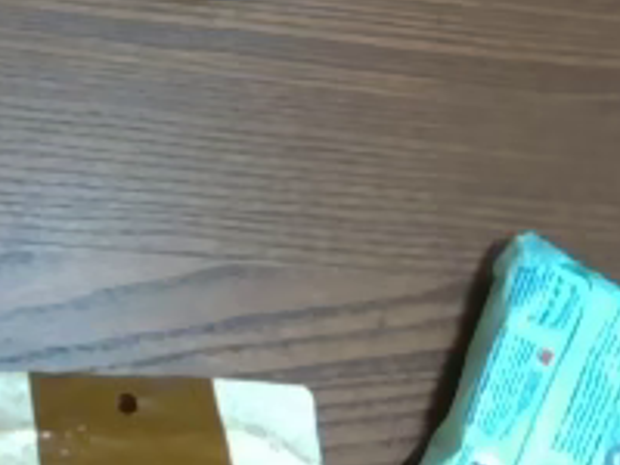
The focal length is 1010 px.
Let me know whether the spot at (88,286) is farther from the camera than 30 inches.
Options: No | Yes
No

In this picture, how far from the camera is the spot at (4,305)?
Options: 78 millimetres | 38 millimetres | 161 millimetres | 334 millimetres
334 millimetres

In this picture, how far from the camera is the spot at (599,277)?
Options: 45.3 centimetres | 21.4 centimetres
45.3 centimetres

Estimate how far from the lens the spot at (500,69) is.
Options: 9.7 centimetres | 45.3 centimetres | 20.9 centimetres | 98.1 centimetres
45.3 centimetres

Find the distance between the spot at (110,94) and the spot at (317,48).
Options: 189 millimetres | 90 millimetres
90 millimetres

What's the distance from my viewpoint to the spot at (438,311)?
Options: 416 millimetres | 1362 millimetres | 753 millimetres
416 millimetres

